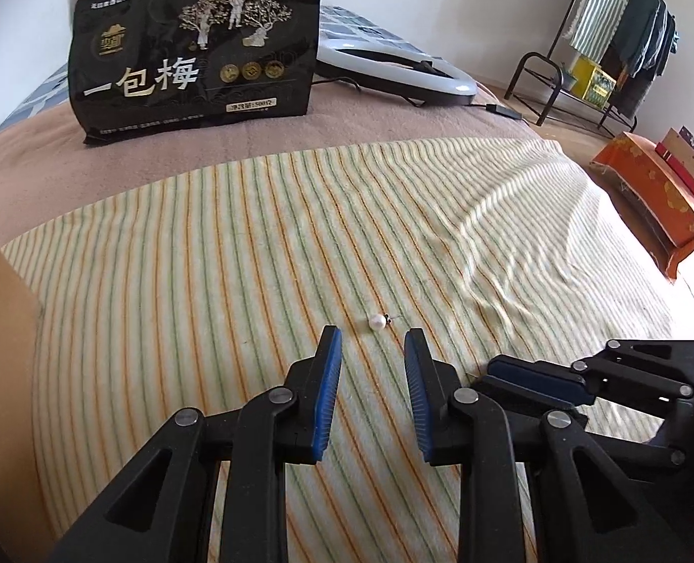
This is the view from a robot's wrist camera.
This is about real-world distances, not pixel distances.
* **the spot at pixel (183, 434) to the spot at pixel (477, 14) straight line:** 202.8 cm
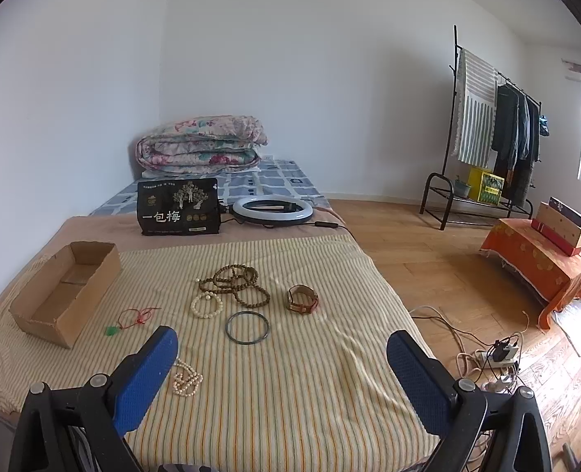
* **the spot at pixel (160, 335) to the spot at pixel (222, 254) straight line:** 48.1 cm
